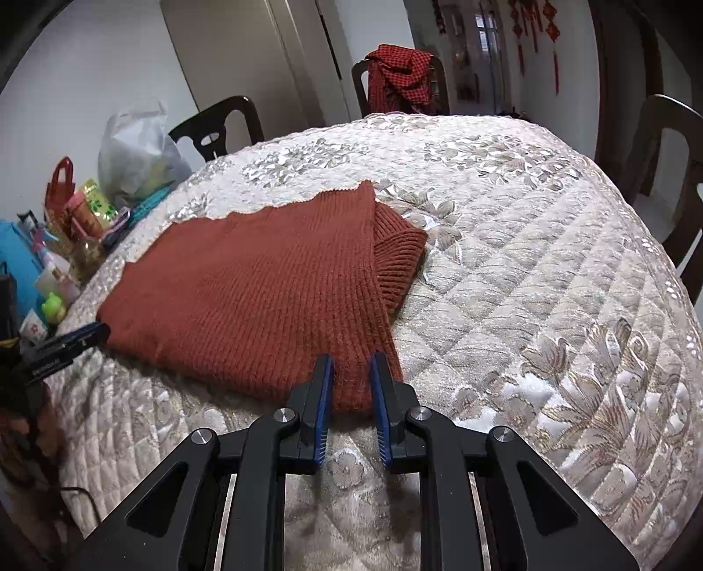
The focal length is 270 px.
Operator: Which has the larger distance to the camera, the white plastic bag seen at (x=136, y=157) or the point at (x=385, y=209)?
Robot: white plastic bag seen at (x=136, y=157)
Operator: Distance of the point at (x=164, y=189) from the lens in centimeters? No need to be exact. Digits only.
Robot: 66
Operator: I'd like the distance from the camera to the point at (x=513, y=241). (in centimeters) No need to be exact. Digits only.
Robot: 18
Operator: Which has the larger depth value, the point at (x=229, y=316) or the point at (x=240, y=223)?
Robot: point at (x=240, y=223)
